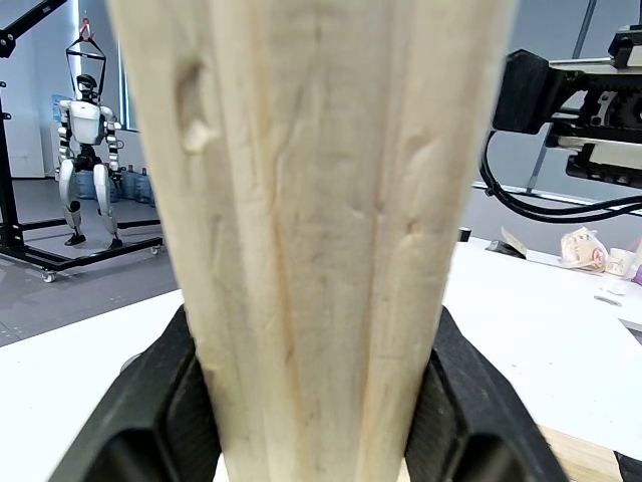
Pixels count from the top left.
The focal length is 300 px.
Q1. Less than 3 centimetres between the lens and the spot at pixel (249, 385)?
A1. No

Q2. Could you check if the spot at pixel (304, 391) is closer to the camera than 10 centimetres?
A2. Yes

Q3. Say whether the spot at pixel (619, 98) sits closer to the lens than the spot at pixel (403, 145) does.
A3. No

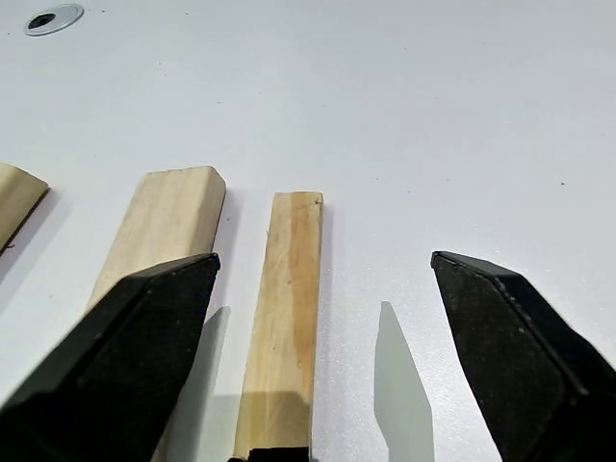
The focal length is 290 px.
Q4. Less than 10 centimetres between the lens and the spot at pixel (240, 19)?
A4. No

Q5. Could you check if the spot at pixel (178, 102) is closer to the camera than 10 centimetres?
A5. No

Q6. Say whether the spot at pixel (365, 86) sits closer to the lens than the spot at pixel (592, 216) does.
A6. No

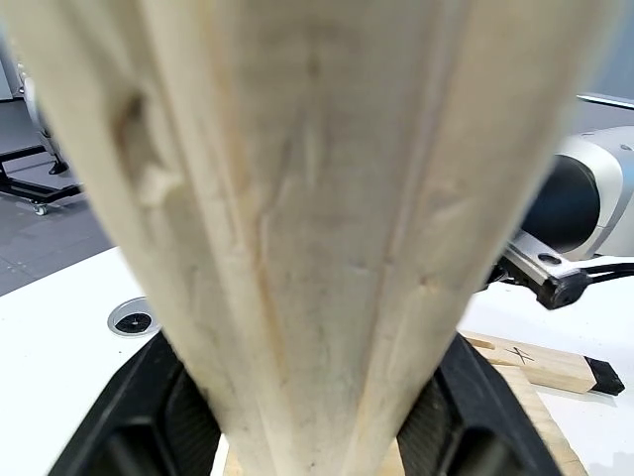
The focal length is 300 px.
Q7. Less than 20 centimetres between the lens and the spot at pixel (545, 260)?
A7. Yes

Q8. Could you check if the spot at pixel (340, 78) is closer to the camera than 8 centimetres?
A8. Yes

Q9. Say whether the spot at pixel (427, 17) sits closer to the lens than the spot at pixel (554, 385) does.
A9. Yes

